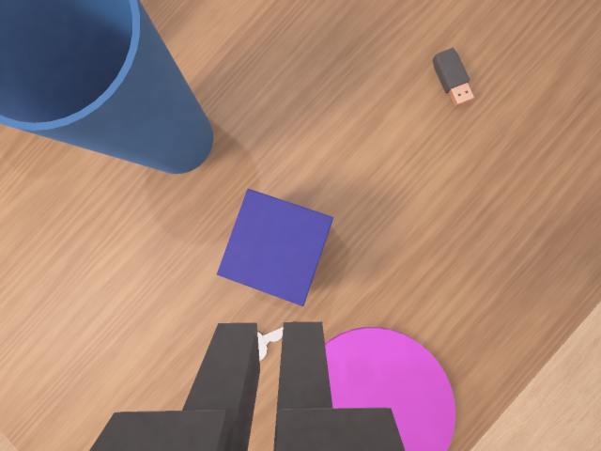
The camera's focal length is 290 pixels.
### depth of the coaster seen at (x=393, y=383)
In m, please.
It's roughly 0.191 metres from the lens.

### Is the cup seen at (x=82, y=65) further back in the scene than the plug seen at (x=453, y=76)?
nope

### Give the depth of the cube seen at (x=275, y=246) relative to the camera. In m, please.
The depth is 0.156 metres.

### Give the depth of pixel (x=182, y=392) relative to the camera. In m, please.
Close to 0.203 metres.

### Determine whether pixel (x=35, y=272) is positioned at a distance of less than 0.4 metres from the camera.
yep

